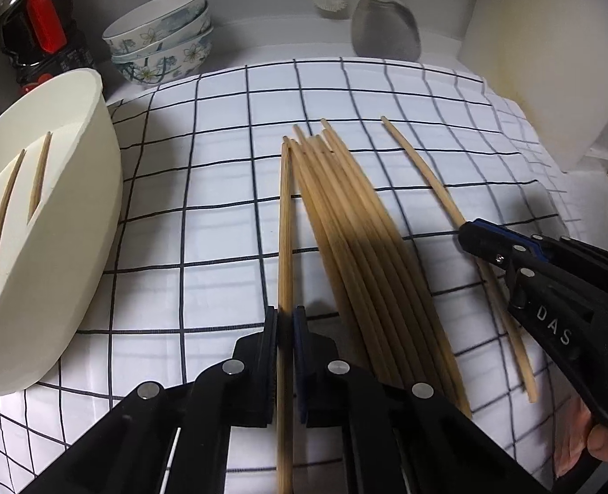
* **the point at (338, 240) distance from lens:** 155 mm
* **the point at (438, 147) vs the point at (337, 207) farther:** the point at (438, 147)
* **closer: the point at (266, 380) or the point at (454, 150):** the point at (266, 380)
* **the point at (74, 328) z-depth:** 109 mm
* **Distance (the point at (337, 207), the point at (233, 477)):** 166 mm
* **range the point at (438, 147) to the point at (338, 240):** 140 mm
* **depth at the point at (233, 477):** 97 mm
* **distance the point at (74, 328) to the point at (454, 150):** 315 mm
